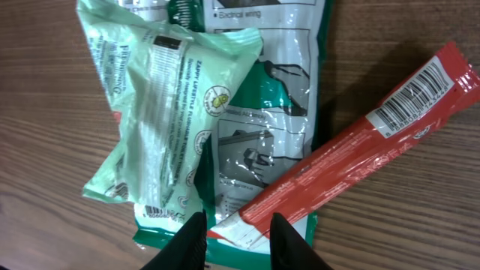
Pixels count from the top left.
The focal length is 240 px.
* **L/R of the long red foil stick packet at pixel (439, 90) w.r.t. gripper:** Right.
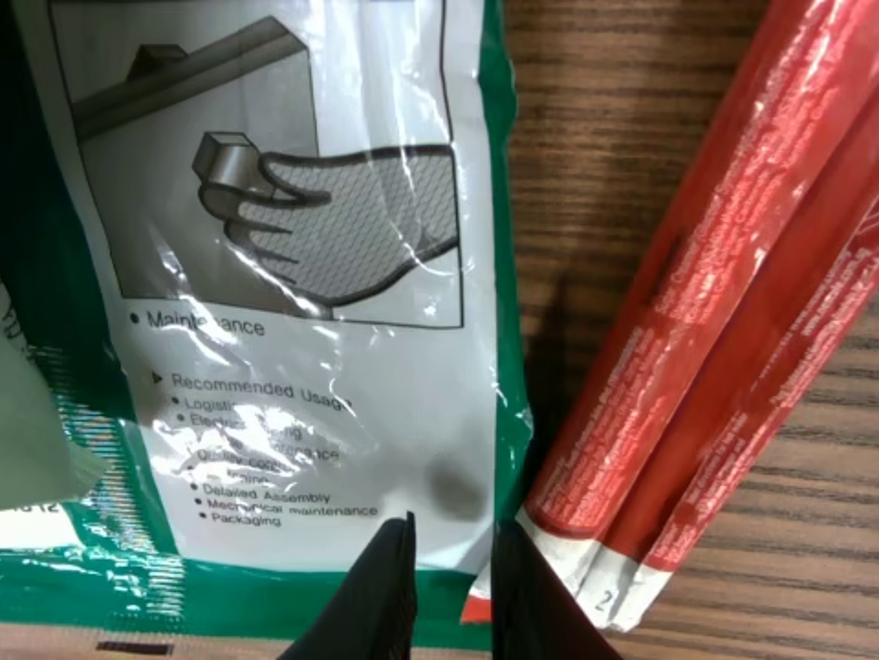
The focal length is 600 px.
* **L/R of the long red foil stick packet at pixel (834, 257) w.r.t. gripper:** Right.
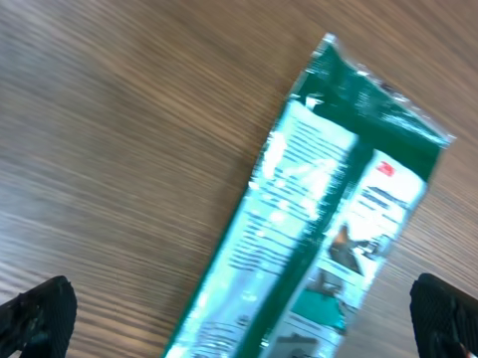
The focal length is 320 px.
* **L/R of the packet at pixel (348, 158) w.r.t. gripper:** Right.
